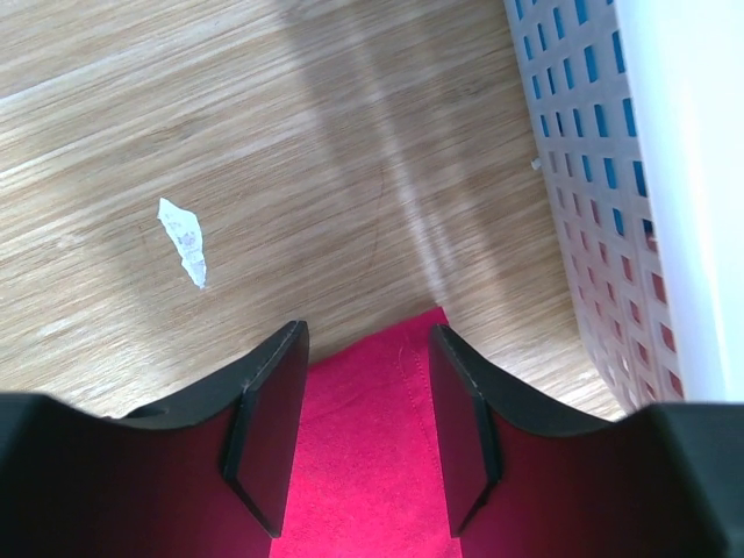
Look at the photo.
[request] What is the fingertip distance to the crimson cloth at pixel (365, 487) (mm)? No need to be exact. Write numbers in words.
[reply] Sixty-four millimetres.
